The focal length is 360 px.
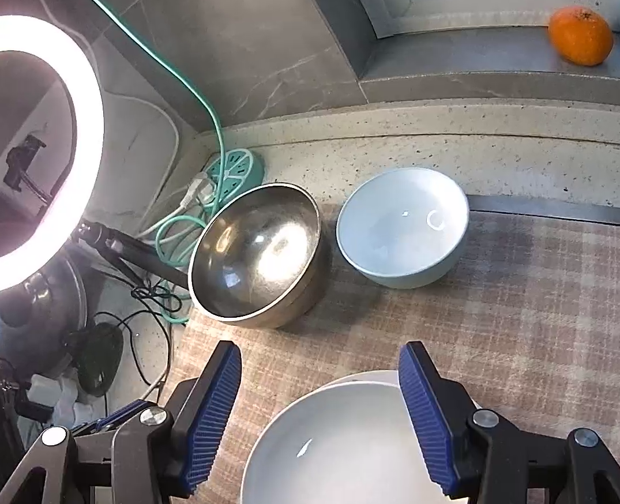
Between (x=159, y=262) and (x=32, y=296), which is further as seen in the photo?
(x=32, y=296)

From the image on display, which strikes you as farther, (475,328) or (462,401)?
(475,328)

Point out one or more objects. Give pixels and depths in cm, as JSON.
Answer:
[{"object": "steel bowl", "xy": [259, 254], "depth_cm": 35.9}, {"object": "stacked white plates", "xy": [352, 484], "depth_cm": 23.2}, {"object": "pale bowl", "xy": [404, 228], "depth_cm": 30.6}]

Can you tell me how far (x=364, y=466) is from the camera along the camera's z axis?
9.43 inches

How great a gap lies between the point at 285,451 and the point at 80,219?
34.1 cm

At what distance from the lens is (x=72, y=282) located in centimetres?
57.9

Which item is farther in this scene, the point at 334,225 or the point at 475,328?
the point at 334,225

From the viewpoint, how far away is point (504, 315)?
25.2 cm

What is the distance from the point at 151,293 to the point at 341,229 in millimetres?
286

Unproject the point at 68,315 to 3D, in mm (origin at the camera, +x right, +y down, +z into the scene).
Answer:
(-463, 120, 562)

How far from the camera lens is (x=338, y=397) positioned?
0.788 feet

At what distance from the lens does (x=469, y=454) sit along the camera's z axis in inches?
2.68

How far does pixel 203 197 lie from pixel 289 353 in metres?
0.292

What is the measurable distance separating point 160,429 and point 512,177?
1.294 ft

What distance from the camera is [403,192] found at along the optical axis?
30.8 centimetres

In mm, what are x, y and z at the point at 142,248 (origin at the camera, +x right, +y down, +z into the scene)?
(-227, -5, 446)

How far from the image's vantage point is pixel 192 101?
1.815ft

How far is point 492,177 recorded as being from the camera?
0.355 meters
